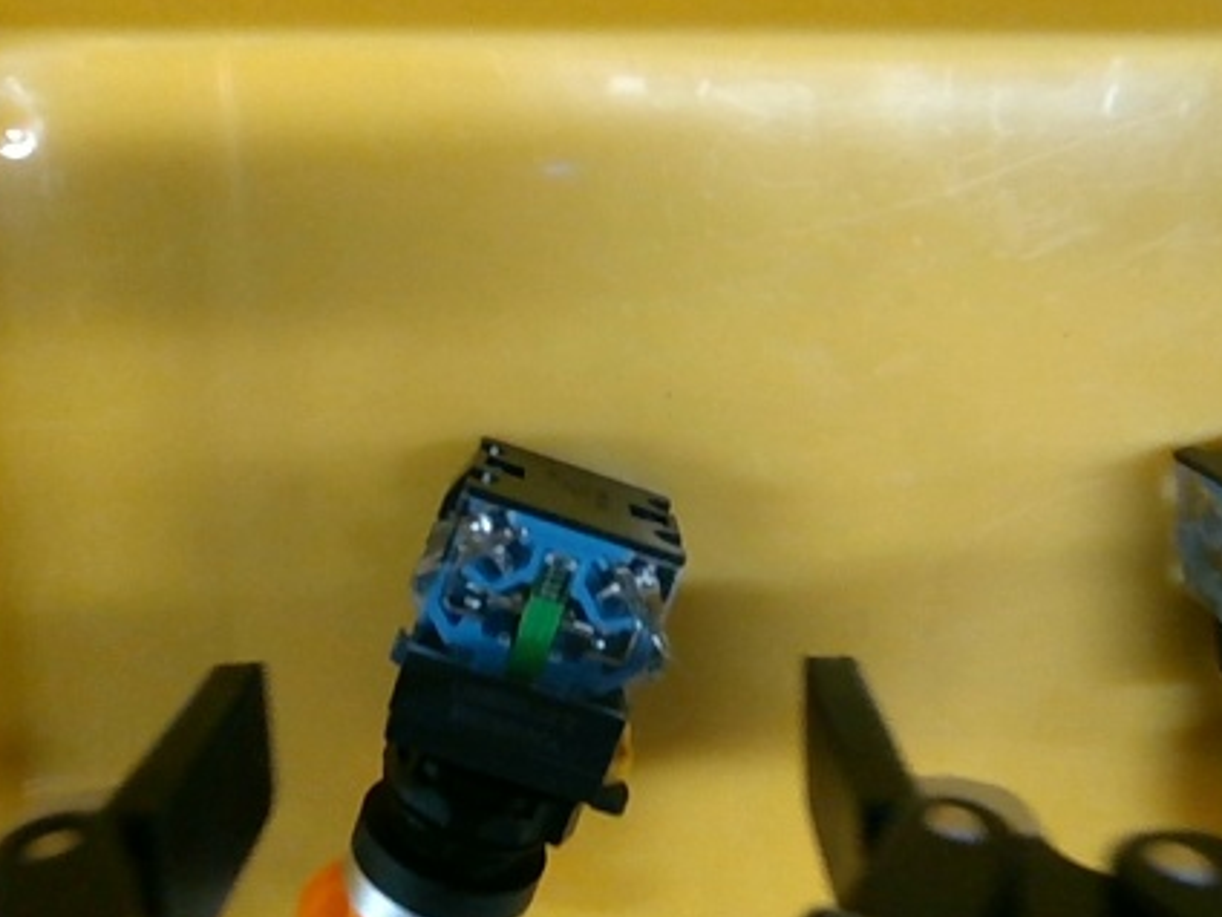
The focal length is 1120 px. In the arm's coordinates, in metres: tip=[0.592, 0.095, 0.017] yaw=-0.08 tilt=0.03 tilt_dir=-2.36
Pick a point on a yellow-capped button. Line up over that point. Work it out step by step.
Yellow-capped button: pixel (546, 595)
Going straight down, the gripper lands at: (535, 702)
Error right in the picture ≈ 0.002 m
Error up in the picture ≈ 0.021 m
Picture right, in the arm's axes = (cos(yaw), sin(yaw)) = (cos(-0.08), sin(-0.08)) = (0.997, -0.080)
Picture up, in the arm's axes = (-sin(yaw), cos(yaw)) = (0.080, 0.997)
Move = error right × picture right + error up × picture up = 0.002 × (0.997, -0.080) + 0.021 × (0.080, 0.997) = (0.004, 0.021) m
New position = tip + move = (0.592, 0.095) + (0.004, 0.021) = (0.596, 0.116) m
Distance to move = √(0.004² + 0.021²) = 0.021 m
Lined up to begin with (within 0.02 m)? 0.021 ≥ 0.02, so no
